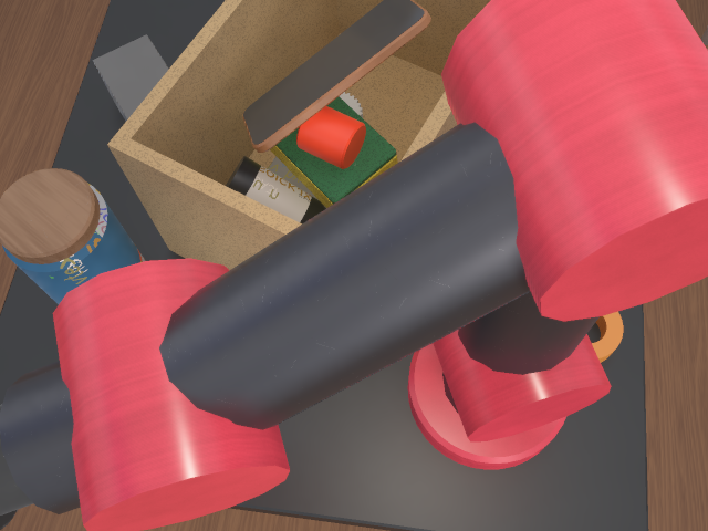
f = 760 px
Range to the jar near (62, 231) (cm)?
Around 53.5 cm.
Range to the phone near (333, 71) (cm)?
Around 56.2 cm.
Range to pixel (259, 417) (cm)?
Around 33.5 cm.
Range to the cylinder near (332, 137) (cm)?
Around 55.6 cm.
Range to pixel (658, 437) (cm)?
Around 151.8 cm.
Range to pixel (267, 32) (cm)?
Around 64.3 cm.
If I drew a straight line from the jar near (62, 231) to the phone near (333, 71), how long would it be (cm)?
Looks like 22.8 cm.
